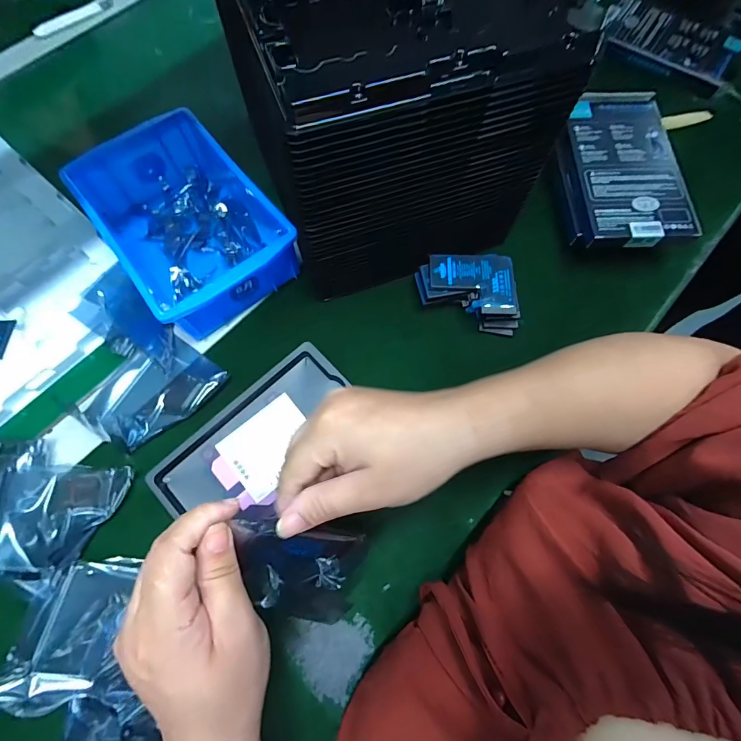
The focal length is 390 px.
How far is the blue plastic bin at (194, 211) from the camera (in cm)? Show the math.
Endpoints: (127, 131), (249, 308)
Physical size ≈ 20.1 cm
Size in the image = √((249 - 127)² + (308 - 131)²) = 215 px
Distance = focal length × physical size / size in the image = 390 × 20.1 / 215 = 36.5 cm
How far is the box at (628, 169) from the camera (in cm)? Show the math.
Endpoints: (628, 91), (628, 247)
Physical size ≈ 15.3 cm
Size in the image = 247 - 91 = 156 px
Distance = focal length × physical size / size in the image = 390 × 15.3 / 156 = 38.2 cm
